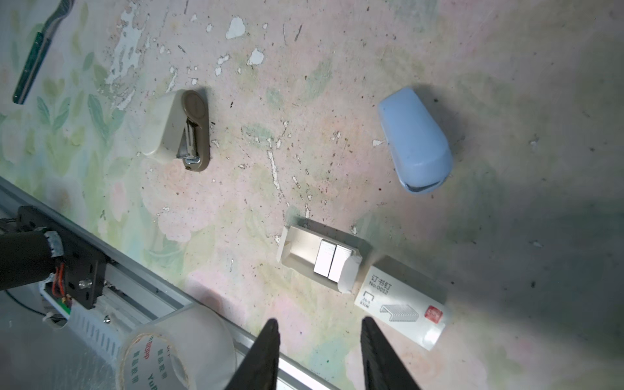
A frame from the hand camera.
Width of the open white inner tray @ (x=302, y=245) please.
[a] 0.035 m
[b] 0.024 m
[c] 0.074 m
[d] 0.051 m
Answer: [a] 0.035 m
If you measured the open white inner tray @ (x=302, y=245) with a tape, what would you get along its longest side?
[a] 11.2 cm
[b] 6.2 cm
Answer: [b] 6.2 cm
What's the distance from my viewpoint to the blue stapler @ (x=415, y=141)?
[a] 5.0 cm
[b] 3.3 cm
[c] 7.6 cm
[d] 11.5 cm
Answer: [d] 11.5 cm
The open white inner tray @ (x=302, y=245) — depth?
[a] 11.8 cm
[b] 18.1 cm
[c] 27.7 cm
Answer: [b] 18.1 cm
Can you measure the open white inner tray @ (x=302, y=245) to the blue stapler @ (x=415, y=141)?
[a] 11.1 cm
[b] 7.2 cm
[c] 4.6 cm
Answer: [a] 11.1 cm
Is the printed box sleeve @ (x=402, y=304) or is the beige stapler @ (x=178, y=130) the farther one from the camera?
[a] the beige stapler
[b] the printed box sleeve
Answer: [a] the beige stapler
